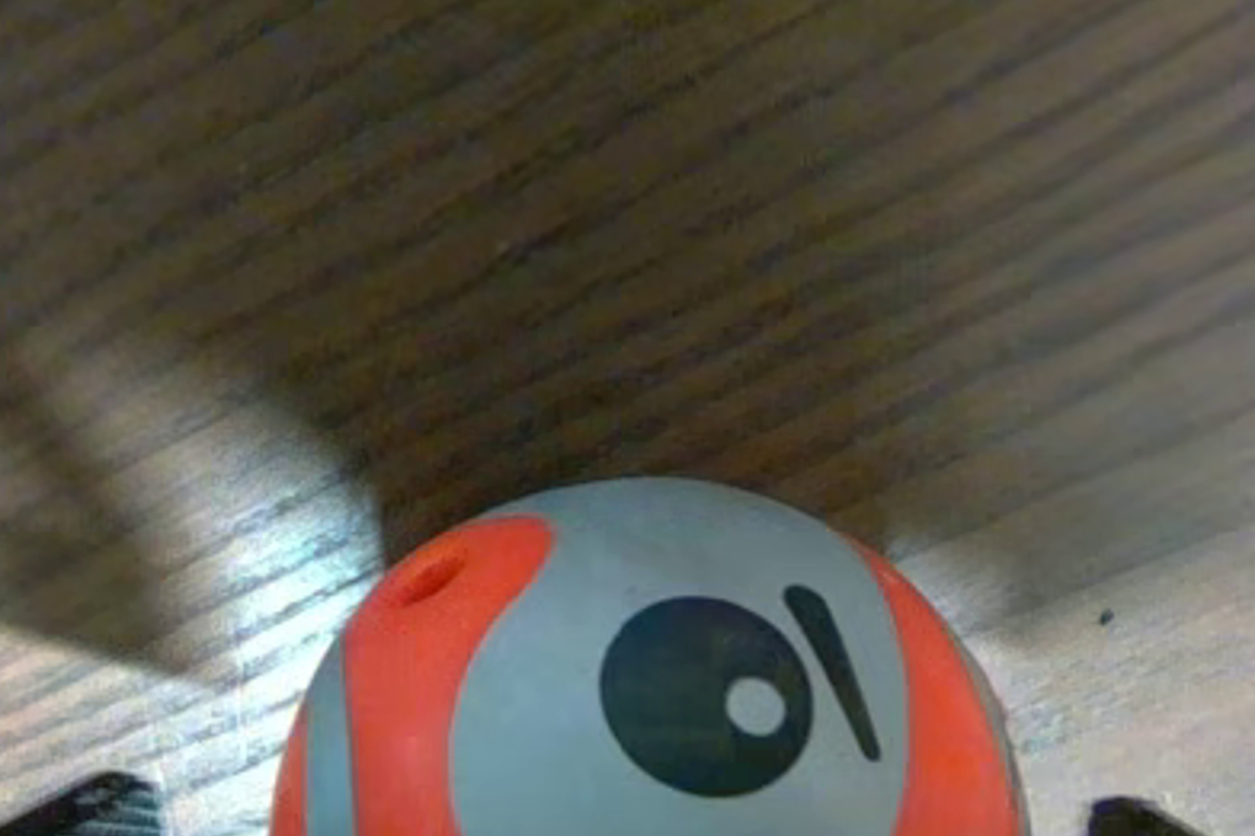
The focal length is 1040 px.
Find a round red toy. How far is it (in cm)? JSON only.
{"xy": [654, 824], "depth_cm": 6.3}
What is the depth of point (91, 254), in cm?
9.6
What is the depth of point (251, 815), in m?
0.12
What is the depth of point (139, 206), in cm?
9.4
